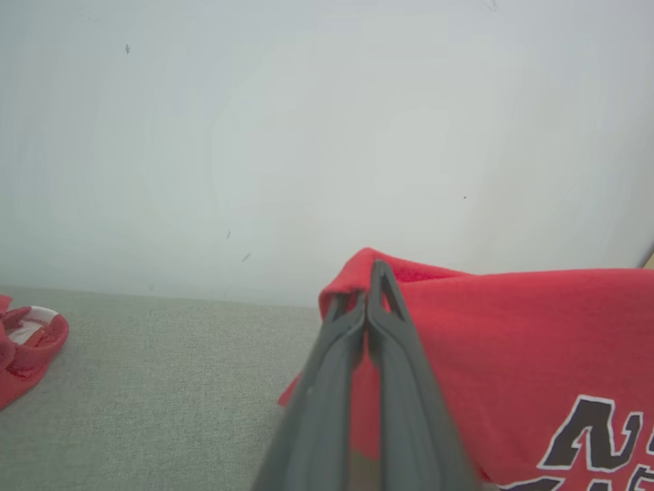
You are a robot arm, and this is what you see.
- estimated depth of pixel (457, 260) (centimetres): 68.9
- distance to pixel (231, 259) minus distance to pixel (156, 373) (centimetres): 24.1
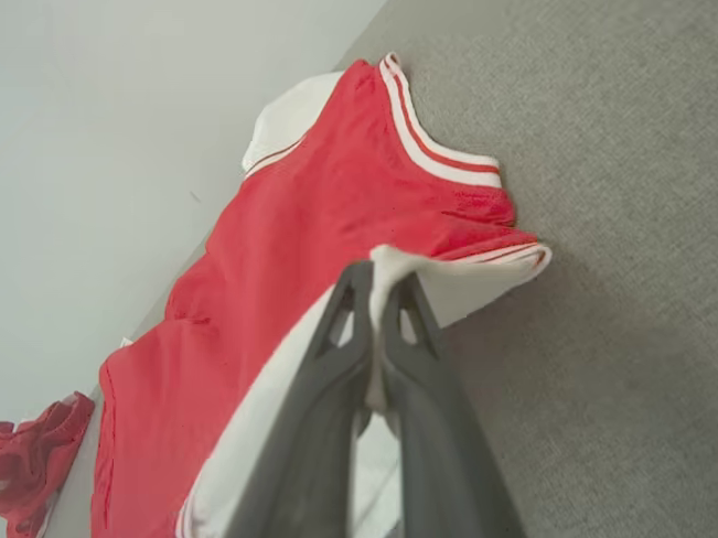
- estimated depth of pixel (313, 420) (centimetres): 7.2
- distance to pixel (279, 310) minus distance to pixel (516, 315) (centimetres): 11.0
